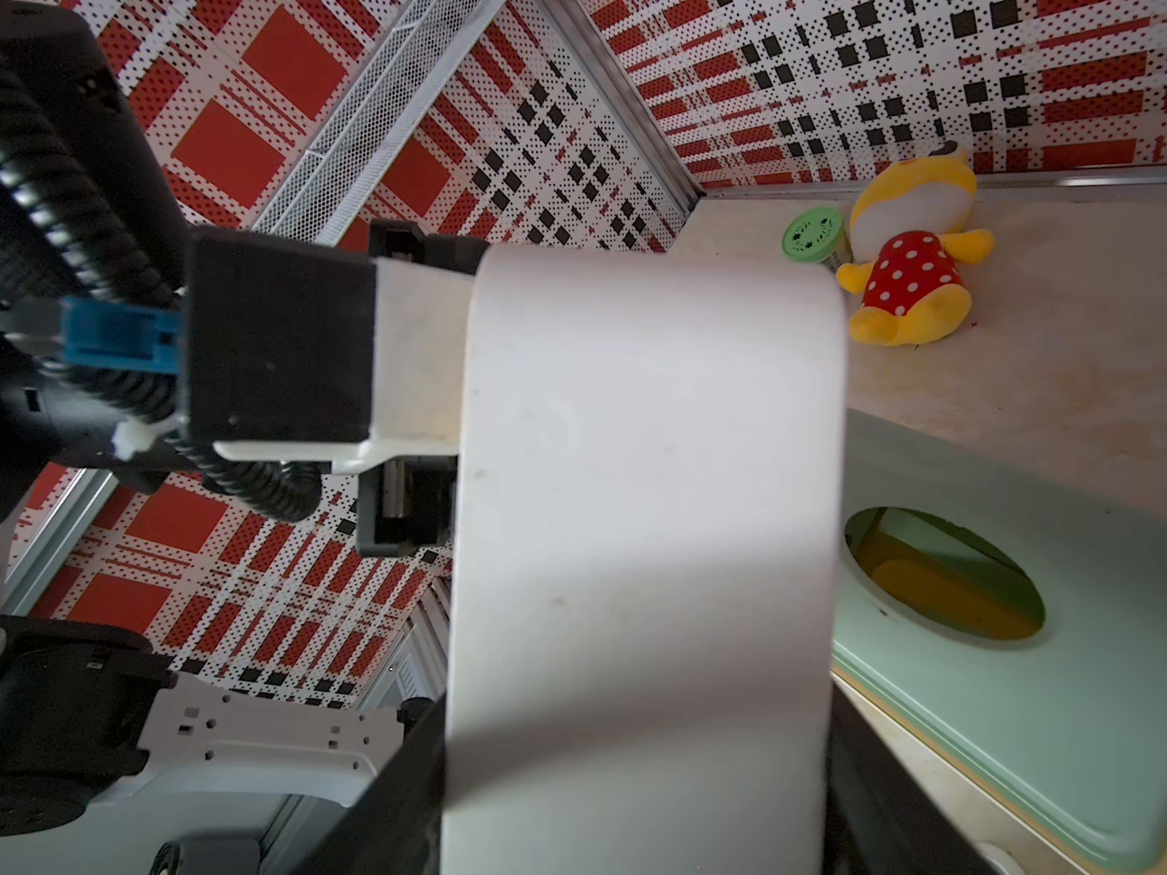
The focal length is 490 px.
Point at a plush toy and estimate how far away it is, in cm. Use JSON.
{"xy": [907, 235], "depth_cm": 45.4}
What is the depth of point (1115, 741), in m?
0.160
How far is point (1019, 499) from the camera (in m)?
0.206
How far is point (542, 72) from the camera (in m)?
0.674
